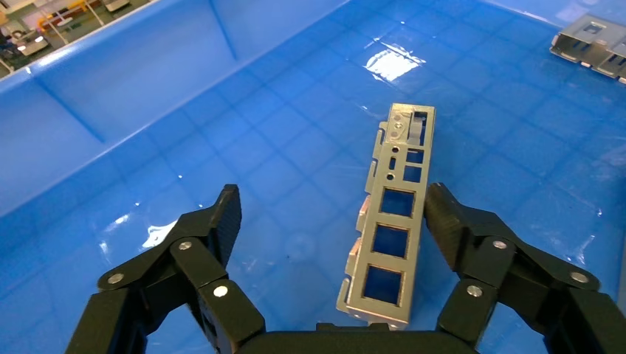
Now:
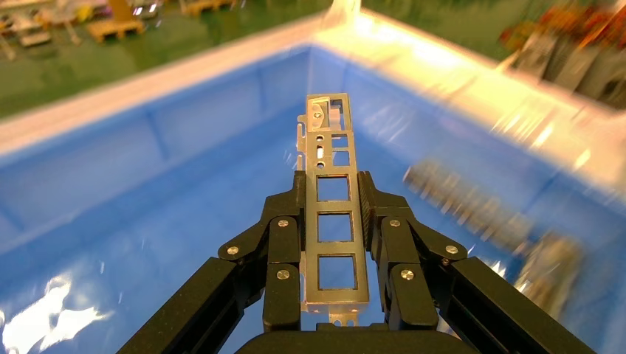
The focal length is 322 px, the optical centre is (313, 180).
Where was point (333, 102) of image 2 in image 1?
moved
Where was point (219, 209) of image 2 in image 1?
[300, 114]
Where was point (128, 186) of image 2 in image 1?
[197, 98]
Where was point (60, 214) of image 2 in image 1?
[133, 129]
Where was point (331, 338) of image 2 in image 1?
on the gripper
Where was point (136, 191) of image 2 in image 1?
[206, 102]
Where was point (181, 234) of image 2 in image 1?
[258, 144]
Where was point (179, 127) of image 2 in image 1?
[245, 19]
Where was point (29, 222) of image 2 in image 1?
[104, 138]
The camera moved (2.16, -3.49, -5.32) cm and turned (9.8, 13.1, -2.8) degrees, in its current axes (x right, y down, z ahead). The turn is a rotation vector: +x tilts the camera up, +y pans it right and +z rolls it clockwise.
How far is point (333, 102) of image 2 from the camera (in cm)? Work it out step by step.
Same point in image 1: it moved, so can't triangulate
Estimated depth ≈ 20.1 cm
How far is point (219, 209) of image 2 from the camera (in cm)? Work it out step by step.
Same point in image 1: (300, 114)
Lens distortion: small
With the camera's turn undone = (300, 114) rotated by (-9.8, -13.1, 2.8) degrees = (227, 166)
Parallax in y = 166 − 209 = -43 px
Pixels from centre = 166 − 180 = -14 px
Depth = (focal length × move down − pixels from centre × move ahead) ÷ parallax = (322 × (-3.49) − (-14) × (-5.32)) ÷ (-43) = (-1123.78 − 74.48) ÷ (-43) = -1198.26 ÷ (-43) = 27.9 cm
